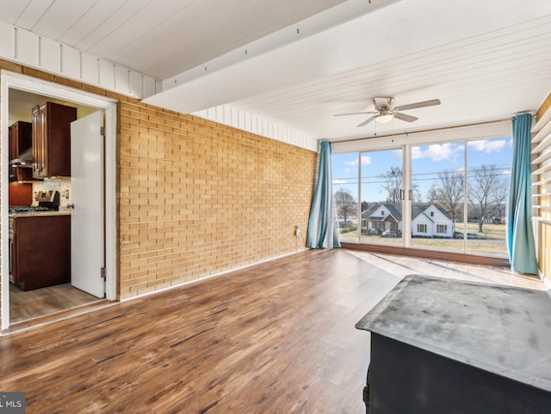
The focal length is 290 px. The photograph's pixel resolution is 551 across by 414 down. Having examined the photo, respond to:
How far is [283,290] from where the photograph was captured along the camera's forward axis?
12.1 ft

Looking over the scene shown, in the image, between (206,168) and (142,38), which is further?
(206,168)

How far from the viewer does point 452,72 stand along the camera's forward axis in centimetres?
324

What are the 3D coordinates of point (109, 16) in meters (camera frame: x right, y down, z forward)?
(-1.31, -1.50, 2.25)

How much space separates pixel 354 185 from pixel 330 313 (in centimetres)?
436

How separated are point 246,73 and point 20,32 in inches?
76.0

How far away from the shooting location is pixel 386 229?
6.49m

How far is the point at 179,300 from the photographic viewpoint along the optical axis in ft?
10.7

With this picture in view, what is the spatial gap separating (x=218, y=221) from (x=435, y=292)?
334 centimetres

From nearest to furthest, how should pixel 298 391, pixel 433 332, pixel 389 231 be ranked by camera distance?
pixel 433 332 < pixel 298 391 < pixel 389 231

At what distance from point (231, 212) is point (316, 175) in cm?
302

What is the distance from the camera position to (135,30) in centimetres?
244

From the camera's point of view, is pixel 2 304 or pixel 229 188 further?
pixel 229 188

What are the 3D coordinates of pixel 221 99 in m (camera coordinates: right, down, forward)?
(-0.60, -1.19, 3.18)

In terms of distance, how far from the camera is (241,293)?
354 centimetres

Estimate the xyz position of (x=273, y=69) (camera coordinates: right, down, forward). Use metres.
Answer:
(-0.02, -1.18, 2.47)

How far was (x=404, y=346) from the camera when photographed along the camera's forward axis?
1.02 m

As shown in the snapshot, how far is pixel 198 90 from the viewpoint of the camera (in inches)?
116

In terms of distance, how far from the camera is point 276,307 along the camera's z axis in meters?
3.09

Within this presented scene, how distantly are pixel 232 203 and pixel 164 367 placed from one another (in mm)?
2884

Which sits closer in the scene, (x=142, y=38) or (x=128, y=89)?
(x=142, y=38)

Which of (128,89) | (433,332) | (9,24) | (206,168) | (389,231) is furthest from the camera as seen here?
(389,231)

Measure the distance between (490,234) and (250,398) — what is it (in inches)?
223
